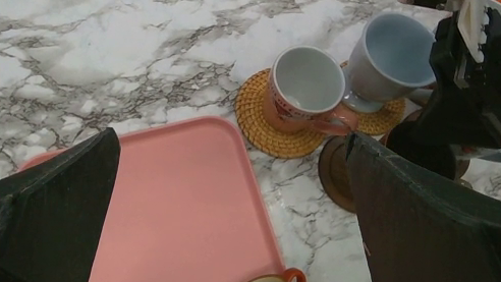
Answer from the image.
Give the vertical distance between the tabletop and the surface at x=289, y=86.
0.060 m

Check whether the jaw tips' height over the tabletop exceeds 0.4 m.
no

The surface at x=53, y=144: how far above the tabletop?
0.000 m

